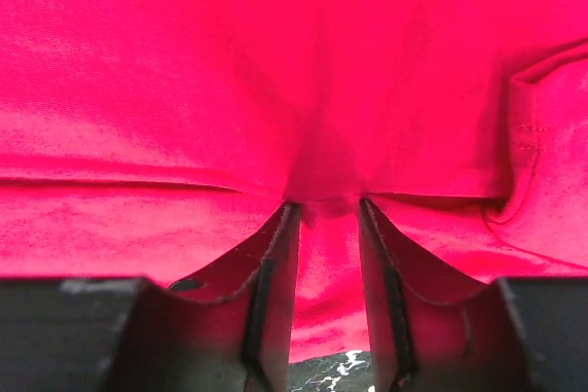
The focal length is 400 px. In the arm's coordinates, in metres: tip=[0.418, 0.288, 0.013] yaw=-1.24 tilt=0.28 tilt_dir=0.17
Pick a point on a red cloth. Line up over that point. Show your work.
Red cloth: at (210, 64)
Going straight down, the gripper lands at: (327, 205)
Error right in the image ≈ -0.032 m
Error up in the image ≈ 0.057 m
Image right, in the arm's axes = (cos(yaw), sin(yaw)) = (cos(-1.24), sin(-1.24)) = (0.325, -0.946)
Image up, in the arm's axes = (-sin(yaw), cos(yaw)) = (0.946, 0.325)
Move = error right · image right + error up · image up = -0.032 · (0.325, -0.946) + 0.057 · (0.946, 0.325) = (0.044, 0.049) m
New position = tip + move = (0.418, 0.288) + (0.044, 0.049) = (0.462, 0.337) m
Length of the move = √(0.044² + 0.049²) = 0.066 m
Lined up before moving (within 0.02 m)? 0.066 ≥ 0.02, so no
